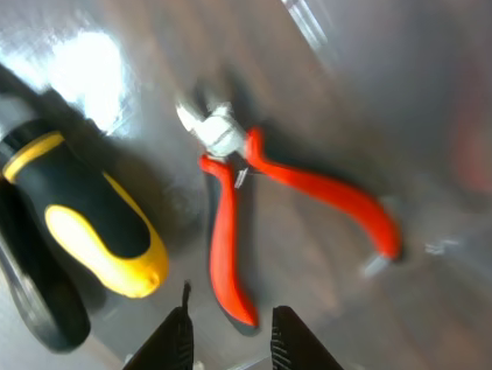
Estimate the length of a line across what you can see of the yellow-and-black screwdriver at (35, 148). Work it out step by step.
True size: about 2.5 cm
Endpoints: (8, 179), (54, 127)
Size in the image = sqrt((54 - 8)^2 + (179 - 127)^2) = 69 px
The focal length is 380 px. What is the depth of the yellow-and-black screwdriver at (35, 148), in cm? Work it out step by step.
Depth = focal length * true size / size in the image = 380 * 2.5 / 69 = 13.8 cm
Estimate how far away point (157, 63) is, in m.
0.140
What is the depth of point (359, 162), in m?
0.154
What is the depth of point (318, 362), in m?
0.065
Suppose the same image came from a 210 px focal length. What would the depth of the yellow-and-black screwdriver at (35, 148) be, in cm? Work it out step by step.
Depth = focal length * true size / size in the image = 210 * 2.5 / 69 = 7.6 cm
